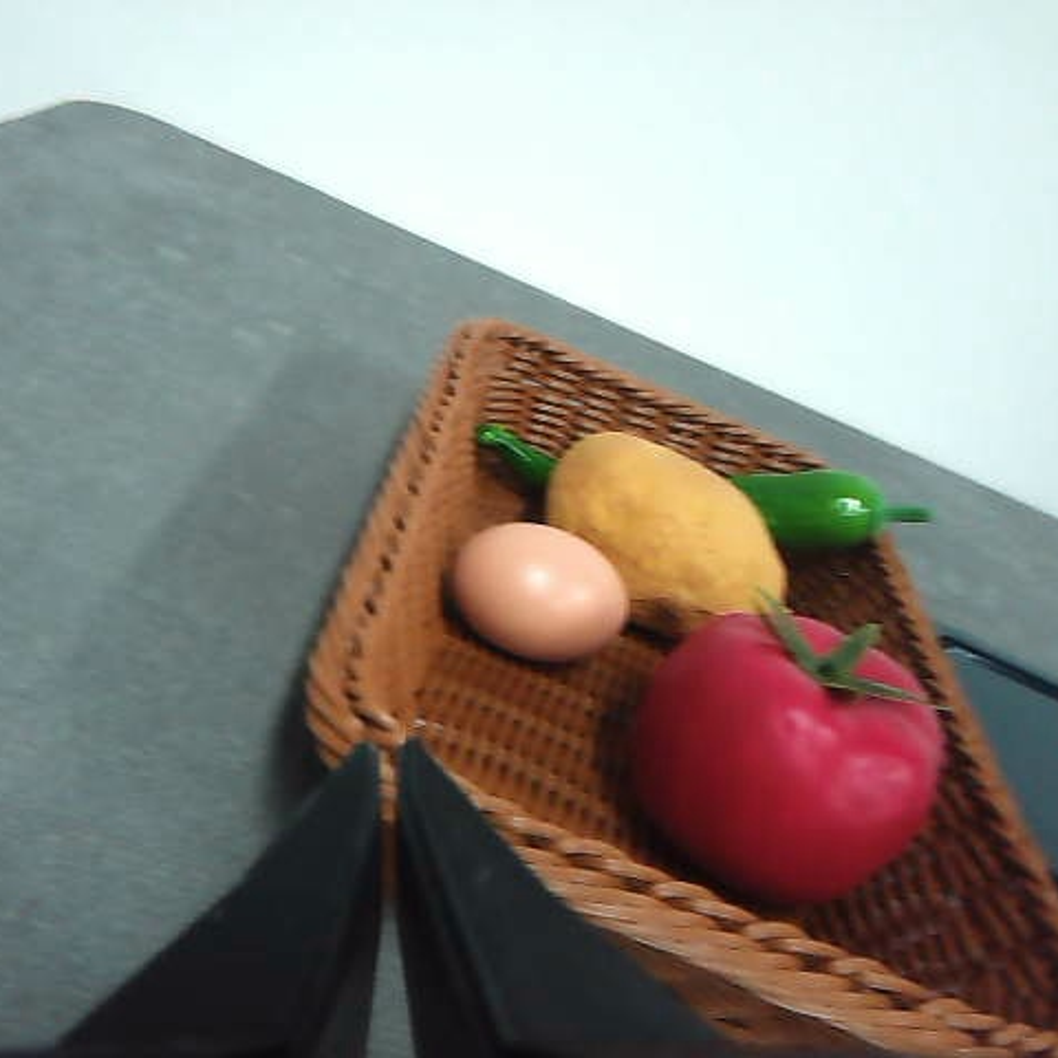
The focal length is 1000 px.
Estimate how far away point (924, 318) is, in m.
0.687
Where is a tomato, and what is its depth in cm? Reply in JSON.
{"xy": [783, 754], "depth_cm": 24.5}
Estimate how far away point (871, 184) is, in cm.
64.6
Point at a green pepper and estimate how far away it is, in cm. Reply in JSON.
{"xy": [812, 510], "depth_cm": 39.2}
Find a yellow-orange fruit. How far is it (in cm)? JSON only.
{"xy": [666, 530], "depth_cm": 34.2}
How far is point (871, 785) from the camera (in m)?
0.243
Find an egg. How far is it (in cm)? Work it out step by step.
Position in the image: (538, 589)
Edge pixels: (454, 561), (625, 625)
Size in pixels = sqrt((625 - 454)**2 + (625 - 561)**2) = 183 px
True size ~ 6.0 cm
Depth = focal length * true size / size in pixels = 1000 * 6.0 / 183 = 32.8 cm
